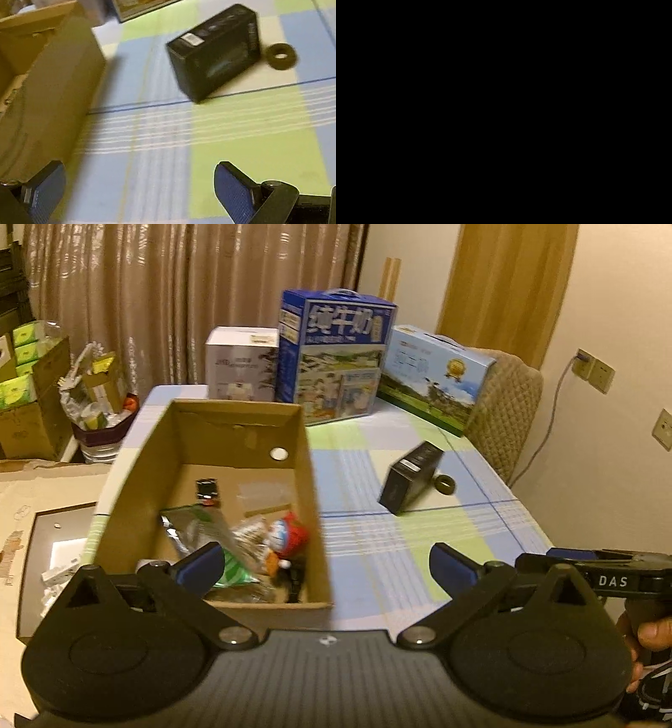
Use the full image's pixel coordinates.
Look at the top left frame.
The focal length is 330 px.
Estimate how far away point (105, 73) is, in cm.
54.9
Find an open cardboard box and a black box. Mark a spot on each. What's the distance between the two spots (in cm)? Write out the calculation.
Open cardboard box: pixel (52, 73), depth ≈ 40.6 cm
Black box: pixel (213, 52), depth ≈ 40.5 cm
Offset in the image plane ≈ 20.4 cm
Depth offset = 40.6 - 40.5 = 0.1 cm
Total distance = √(offset in the image plane² + depth offset²) = √(20.4² + 0.1²) = 20.4 cm
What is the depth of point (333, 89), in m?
0.373
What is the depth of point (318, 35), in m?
0.455
